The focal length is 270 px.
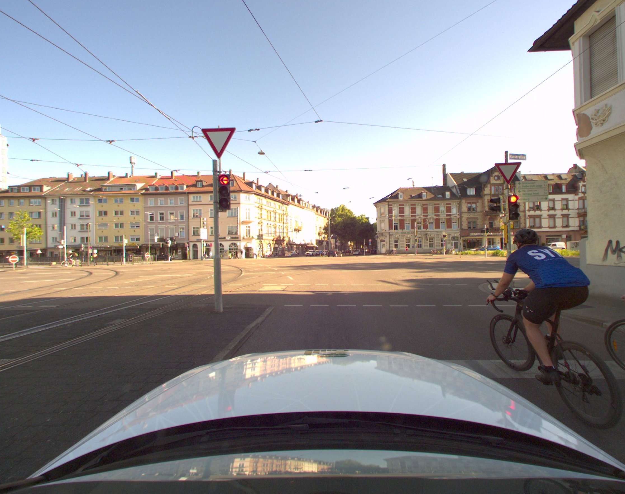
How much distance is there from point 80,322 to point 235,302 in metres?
3.16

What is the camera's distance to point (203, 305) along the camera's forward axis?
705 centimetres

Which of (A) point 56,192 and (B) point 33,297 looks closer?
(B) point 33,297

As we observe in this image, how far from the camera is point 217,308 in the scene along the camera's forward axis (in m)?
6.41

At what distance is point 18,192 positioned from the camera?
204 feet

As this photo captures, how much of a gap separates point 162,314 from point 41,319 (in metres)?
2.41

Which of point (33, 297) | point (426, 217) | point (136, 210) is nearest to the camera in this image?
point (33, 297)

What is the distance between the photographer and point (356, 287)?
9771 millimetres

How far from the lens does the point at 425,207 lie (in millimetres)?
56458

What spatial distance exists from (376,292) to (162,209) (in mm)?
62161

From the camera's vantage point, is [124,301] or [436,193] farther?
[436,193]

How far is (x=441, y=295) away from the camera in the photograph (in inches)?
326

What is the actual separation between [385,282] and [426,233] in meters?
49.9

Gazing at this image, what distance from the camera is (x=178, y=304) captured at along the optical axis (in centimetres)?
724

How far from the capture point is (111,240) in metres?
60.3

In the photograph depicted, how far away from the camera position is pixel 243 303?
23.9ft

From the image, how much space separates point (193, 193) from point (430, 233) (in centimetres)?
5136

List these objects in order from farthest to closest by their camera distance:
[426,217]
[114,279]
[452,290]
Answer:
[426,217], [114,279], [452,290]

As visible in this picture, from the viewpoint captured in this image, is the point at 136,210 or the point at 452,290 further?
the point at 136,210

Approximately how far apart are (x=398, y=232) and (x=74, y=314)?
2190 inches

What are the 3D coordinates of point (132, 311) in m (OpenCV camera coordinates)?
(-4.22, 1.51, 6.57)

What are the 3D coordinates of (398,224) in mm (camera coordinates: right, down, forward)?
(18477, -4740, 56877)

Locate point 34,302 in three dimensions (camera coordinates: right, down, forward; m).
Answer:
(-8.11, 1.61, 8.28)
